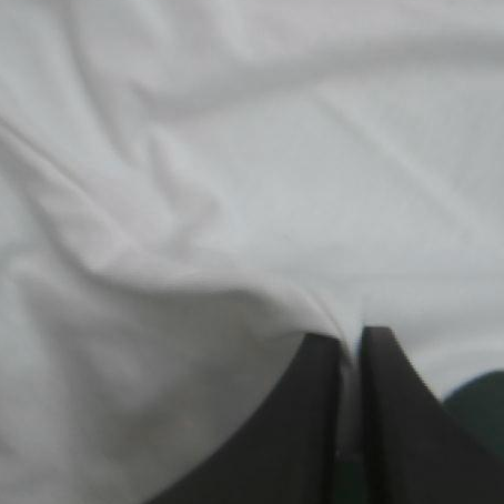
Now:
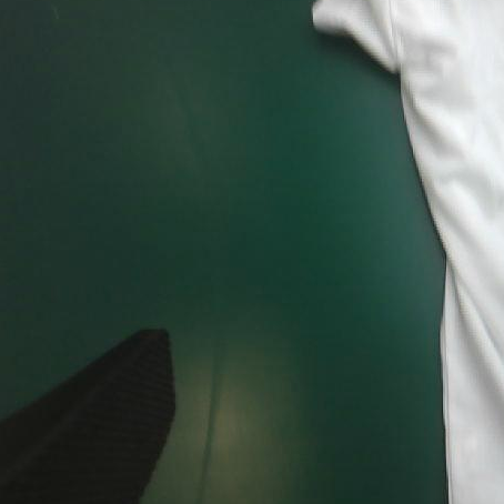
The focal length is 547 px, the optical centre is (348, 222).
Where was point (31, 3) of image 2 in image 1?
out of view
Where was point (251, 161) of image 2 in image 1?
out of view
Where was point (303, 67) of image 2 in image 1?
out of view
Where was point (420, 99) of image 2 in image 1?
out of view
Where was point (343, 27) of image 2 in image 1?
out of view
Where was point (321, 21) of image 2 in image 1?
out of view
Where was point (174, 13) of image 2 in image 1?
out of view
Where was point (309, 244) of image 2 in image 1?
out of view
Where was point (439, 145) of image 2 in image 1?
out of view
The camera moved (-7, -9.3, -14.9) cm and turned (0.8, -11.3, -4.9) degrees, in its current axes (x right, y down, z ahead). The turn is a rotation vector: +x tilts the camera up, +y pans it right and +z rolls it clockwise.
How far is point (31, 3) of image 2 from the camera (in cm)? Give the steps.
Match in image 1: out of view, so can't triangulate
Estimated depth ≈ 47.7 cm
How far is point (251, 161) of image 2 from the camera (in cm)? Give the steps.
Match in image 1: out of view, so can't triangulate
Estimated depth ≈ 40.6 cm
